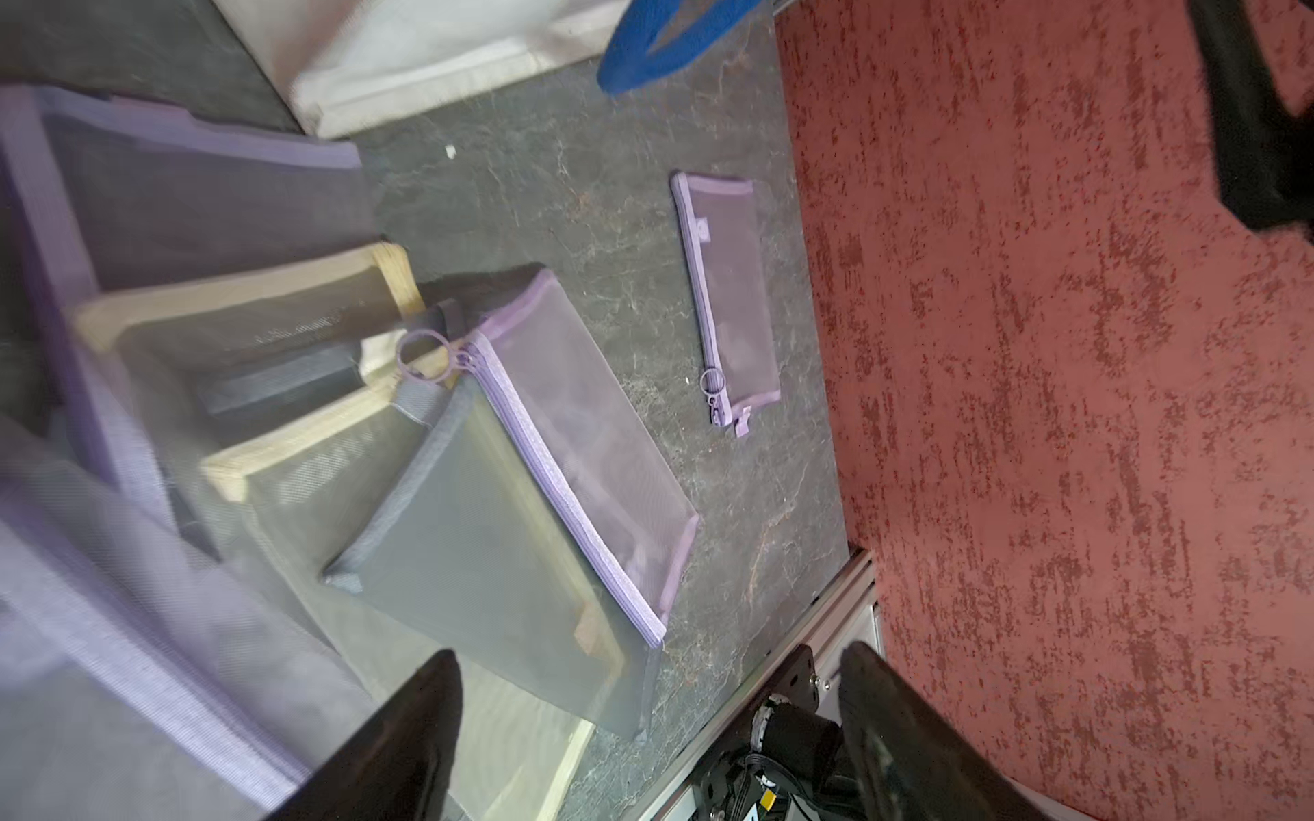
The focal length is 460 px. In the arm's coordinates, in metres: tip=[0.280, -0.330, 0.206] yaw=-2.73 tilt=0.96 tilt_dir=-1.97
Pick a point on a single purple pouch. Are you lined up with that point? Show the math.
Single purple pouch: at (733, 299)
Where the gripper would land if lowered straight down: (379, 558)
Gap right in the picture ≈ 0.294 m
Gap up in the picture ≈ 0.194 m
Picture right, in the arm's axes = (cos(yaw), sin(yaw)) = (cos(-2.73), sin(-2.73)) = (-0.916, -0.400)
Picture up, in the arm's axes = (-sin(yaw), cos(yaw)) = (0.400, -0.916)
Move = gap right × picture right + gap up × picture up = 0.294 × (-0.916, -0.400) + 0.194 × (0.400, -0.916) = (-0.192, -0.295) m
Target = tip + move = (0.280, -0.330) + (-0.192, -0.295) = (0.088, -0.625) m
Distance to move = √((-0.192)² + (-0.295)²) = 0.352 m
Lined up (within 0.02 m)? 0.352 ≥ 0.02, so no
